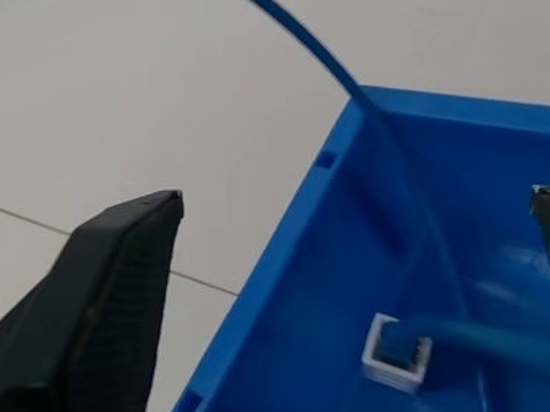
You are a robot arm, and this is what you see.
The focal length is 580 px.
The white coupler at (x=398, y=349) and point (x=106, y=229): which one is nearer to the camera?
point (x=106, y=229)
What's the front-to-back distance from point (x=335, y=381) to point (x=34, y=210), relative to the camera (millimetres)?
207
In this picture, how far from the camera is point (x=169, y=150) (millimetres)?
399
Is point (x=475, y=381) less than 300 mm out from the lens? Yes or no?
yes
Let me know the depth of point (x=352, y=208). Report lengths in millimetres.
213
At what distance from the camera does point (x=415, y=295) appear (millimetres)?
244
